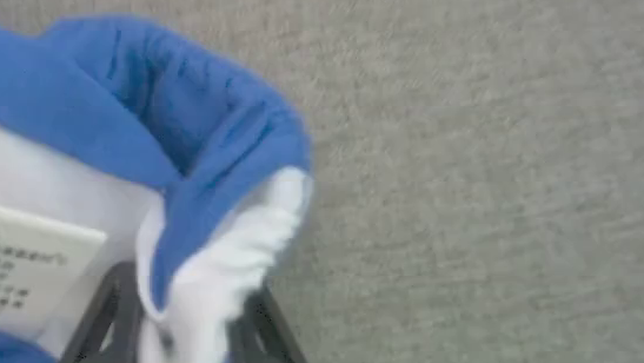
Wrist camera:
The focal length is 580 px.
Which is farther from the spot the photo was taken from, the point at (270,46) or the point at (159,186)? The point at (270,46) lies farther out.
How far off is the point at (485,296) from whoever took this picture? The camera is 10.6 centimeters from the point at (485,296).
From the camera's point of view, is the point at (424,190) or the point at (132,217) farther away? the point at (424,190)
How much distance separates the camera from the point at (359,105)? Maybe 11.6 centimeters.
